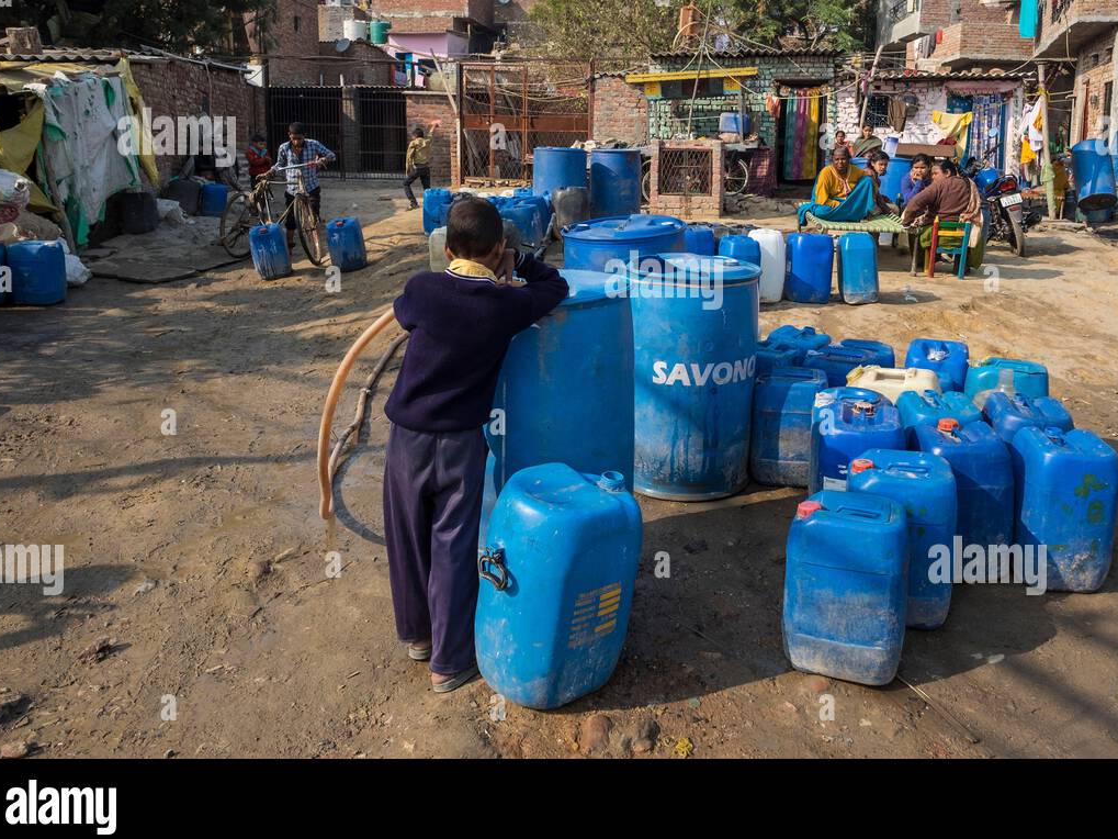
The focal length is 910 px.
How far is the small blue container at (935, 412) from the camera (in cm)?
430.1
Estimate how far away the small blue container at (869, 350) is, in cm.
544.9
